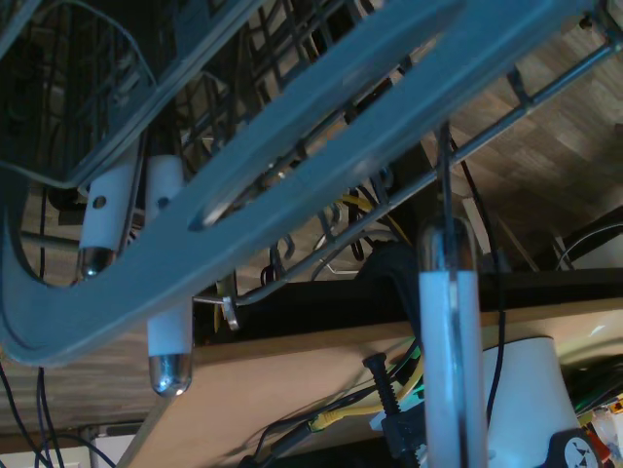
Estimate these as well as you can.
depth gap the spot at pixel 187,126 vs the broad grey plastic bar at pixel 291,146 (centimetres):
12.3
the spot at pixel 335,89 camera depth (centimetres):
9.2
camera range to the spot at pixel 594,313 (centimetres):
54.9
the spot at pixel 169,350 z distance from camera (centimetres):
19.4
